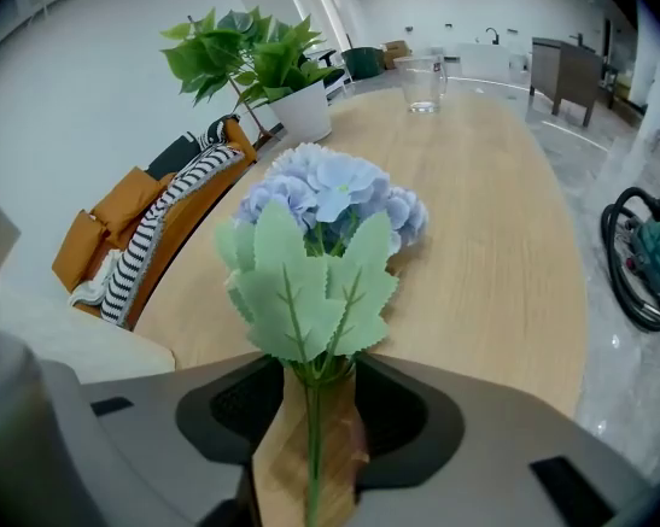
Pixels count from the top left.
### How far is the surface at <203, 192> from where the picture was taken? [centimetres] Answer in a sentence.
The surface at <203, 192> has a depth from the camera of 102.4 centimeters.

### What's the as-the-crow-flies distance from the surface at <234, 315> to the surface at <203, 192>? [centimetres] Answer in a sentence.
The direct distance between the surface at <234, 315> and the surface at <203, 192> works out to 126.4 centimeters.

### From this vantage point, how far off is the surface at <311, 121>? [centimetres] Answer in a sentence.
Judging by eye, the surface at <311, 121> is 27.2 centimeters from the camera.

